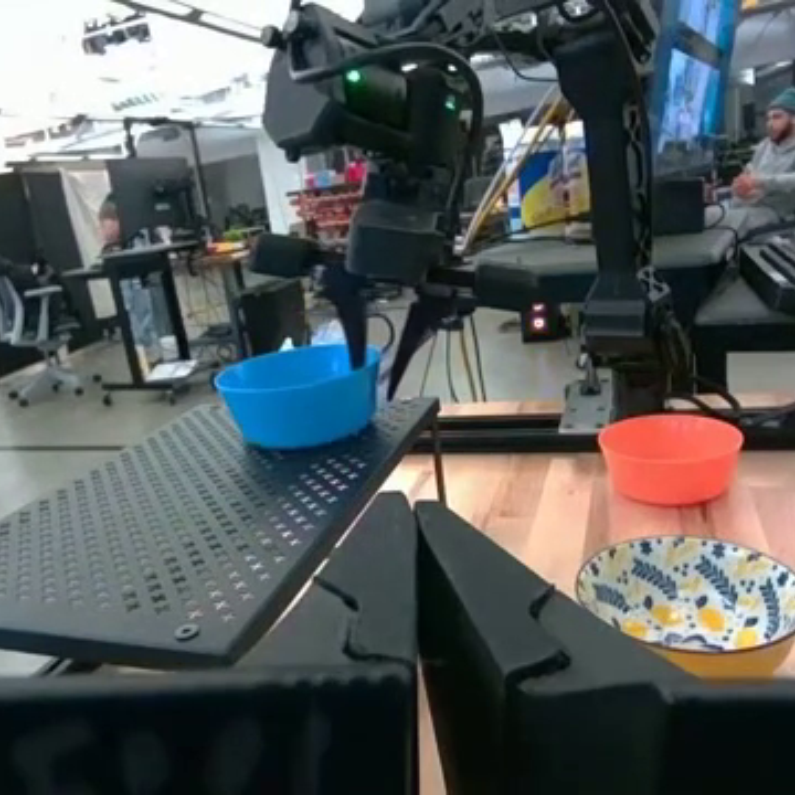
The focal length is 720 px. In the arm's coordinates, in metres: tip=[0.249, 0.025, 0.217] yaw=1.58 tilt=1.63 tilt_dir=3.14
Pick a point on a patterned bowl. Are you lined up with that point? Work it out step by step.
Patterned bowl: pixel (694, 595)
Going straight down, the gripper lands: below the image
Offset right in the image ~ 0.150 m
Offset up in the image ~ 0.252 m
Image right, in the arm's axes = (cos(yaw), sin(yaw)) = (cos(1.58), sin(1.58)) = (-0.009, 1.000)
Image up, in the arm's axes = (-sin(yaw), cos(yaw)) = (-1.000, -0.009)
Move = offset right * image right + offset up * image up = 0.150 * (-0.009, 1.000) + 0.252 * (-1.000, -0.009) = (-0.253, 0.148) m
Target = tip + move = (0.249, 0.025) + (-0.253, 0.148) = (-0.004, 0.173) m
Length of the move = sqrt((-0.253)**2 + 0.148**2) = 0.293 m
Lined up (within 0.02 m)? 0.293 >= 0.02, so no
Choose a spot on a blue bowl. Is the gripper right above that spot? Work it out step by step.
Blue bowl: pixel (301, 400)
Going straight down, the gripper lands: below the image
Offset right in the image ~ -0.058 m
Offset up in the image ~ 0.341 m
Image right, in the arm's axes = (cos(yaw), sin(yaw)) = (cos(1.58), sin(1.58)) = (-0.009, 1.000)
Image up, in the arm's axes = (-sin(yaw), cos(yaw)) = (-1.000, -0.009)
Move = offset right * image right + offset up * image up = -0.058 * (-0.009, 1.000) + 0.341 * (-1.000, -0.009) = (-0.340, -0.061) m
Target = tip + move = (0.249, 0.025) + (-0.340, -0.061) = (-0.091, -0.036) m
Length of the move = sqrt((-0.340)**2 + (-0.061)**2) = 0.345 m
Lined up (within 0.02 m)? 0.345 >= 0.02, so no
